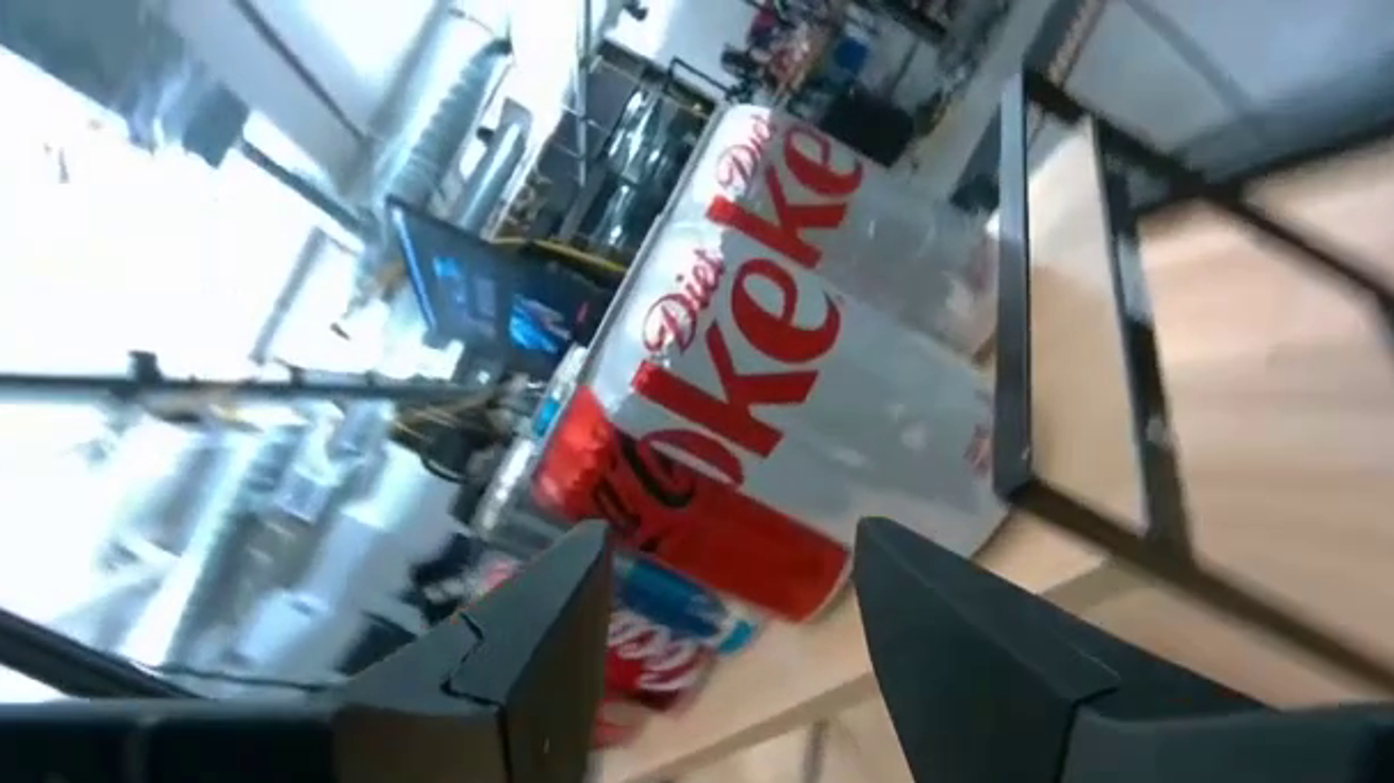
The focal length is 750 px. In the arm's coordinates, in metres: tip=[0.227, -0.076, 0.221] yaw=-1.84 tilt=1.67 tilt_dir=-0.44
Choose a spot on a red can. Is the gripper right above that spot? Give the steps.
Red can: at (660, 662)
Going straight down, the gripper lands: below the picture
Offset right in the picture ≈ -0.130 m
Offset up in the picture ≈ 0.236 m
Picture right, in the arm's axes = (cos(yaw), sin(yaw)) = (cos(-1.84), sin(-1.84)) = (-0.266, -0.964)
Picture up, in the arm's axes = (-sin(yaw), cos(yaw)) = (0.964, -0.266)
Move = offset right × picture right + offset up × picture up = -0.130 × (-0.266, -0.964) + 0.236 × (0.964, -0.266) = (0.262, 0.063) m
Target = tip + move = (0.227, -0.076) + (0.262, 0.063) = (0.489, -0.013) m
Distance to move = √(0.262² + 0.063²) = 0.269 m
Lined up (within 0.02 m)? 0.269 ≥ 0.02, so no
